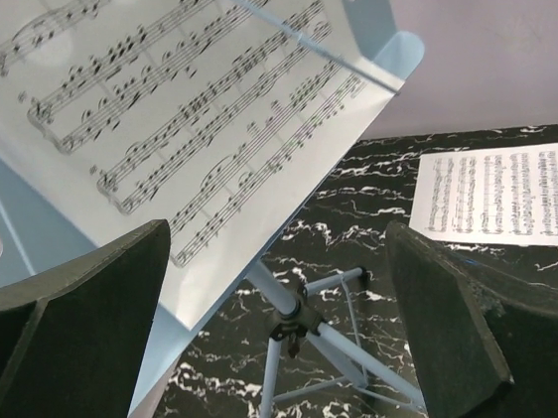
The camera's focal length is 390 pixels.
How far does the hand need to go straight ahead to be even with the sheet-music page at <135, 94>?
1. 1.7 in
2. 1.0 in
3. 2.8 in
3
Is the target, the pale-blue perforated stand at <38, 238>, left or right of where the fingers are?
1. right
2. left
2
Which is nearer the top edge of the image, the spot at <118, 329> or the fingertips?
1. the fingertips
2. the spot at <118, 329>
1
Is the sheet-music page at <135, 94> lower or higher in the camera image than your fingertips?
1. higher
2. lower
1
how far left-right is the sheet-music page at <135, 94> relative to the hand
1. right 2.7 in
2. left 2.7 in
2
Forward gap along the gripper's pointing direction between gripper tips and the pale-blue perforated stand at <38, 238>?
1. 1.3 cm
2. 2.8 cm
1
